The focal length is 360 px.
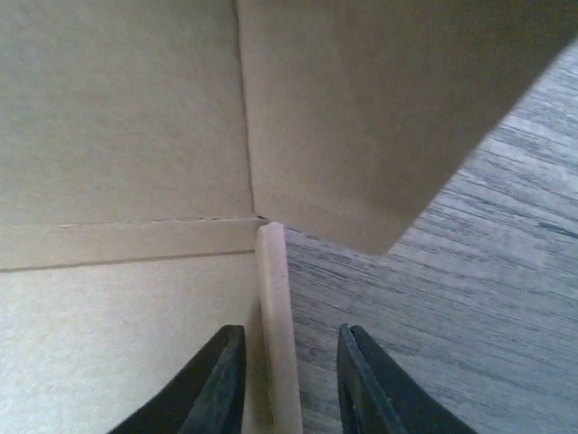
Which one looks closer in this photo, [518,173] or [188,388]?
[188,388]

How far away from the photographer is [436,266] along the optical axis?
11.7cm

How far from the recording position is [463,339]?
113 mm

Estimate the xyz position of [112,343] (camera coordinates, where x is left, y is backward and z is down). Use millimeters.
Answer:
(50, -101, 36)

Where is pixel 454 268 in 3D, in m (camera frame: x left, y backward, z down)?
(-0.054, -0.118, 0.017)

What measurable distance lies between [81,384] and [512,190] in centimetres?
14.9

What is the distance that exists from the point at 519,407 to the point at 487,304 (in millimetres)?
31

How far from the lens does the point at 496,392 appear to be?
11.0cm

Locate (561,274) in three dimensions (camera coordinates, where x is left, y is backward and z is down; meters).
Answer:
(-0.091, -0.120, 0.019)

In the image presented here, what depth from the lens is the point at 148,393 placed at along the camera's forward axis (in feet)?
0.325

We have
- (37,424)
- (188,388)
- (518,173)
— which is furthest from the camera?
(518,173)

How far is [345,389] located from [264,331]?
29mm

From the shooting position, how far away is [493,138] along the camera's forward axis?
0.130 meters

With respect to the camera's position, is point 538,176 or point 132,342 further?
point 538,176

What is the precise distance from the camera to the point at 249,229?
11.0cm

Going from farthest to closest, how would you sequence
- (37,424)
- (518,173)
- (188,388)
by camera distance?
1. (518,173)
2. (37,424)
3. (188,388)

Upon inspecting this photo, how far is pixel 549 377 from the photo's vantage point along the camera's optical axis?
11.2cm

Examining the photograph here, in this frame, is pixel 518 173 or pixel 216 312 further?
pixel 518 173

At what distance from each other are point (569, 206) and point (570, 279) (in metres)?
0.026

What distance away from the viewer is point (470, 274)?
0.118 metres

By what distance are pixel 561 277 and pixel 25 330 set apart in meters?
0.167

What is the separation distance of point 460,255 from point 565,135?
0.064 meters

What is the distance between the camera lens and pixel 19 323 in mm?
101
